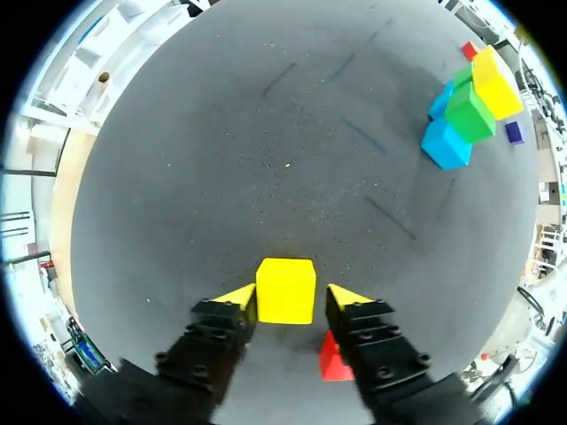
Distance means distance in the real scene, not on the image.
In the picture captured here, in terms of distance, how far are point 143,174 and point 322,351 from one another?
8.09 inches

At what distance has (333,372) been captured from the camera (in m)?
0.093

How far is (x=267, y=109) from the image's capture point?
0.114 meters

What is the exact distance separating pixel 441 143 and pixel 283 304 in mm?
144

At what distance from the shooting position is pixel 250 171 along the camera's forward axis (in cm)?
11.6

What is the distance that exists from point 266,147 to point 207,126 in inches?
1.93

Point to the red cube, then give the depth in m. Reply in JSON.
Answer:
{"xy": [334, 359], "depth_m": 0.092}

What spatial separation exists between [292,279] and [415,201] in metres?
0.103

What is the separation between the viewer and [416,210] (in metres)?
0.116

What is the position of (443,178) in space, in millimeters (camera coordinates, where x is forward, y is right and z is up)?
(114, 125, 31)

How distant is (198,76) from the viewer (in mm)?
112

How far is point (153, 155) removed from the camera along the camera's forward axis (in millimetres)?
116

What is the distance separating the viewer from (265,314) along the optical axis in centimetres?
8.9

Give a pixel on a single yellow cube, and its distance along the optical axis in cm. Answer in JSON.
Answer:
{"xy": [285, 289], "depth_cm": 8.9}

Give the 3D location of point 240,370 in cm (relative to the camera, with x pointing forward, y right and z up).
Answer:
(12.5, -4.8, -14.4)

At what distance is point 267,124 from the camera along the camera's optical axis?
11.5 cm
